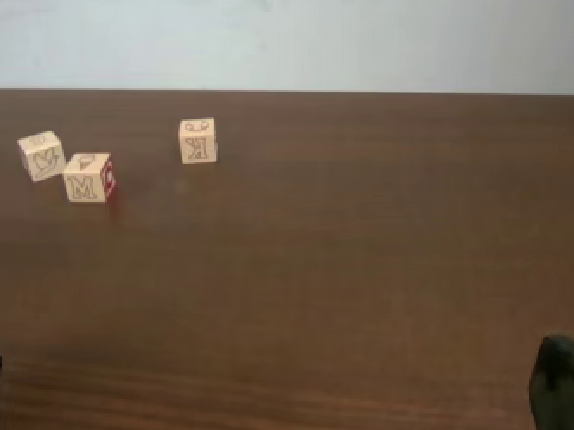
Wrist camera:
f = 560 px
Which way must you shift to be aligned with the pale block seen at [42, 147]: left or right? left
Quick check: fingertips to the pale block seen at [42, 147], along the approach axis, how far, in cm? 36.0 cm
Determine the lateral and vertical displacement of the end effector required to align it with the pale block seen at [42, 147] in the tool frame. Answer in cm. left: 18.7 cm, down: 11.9 cm
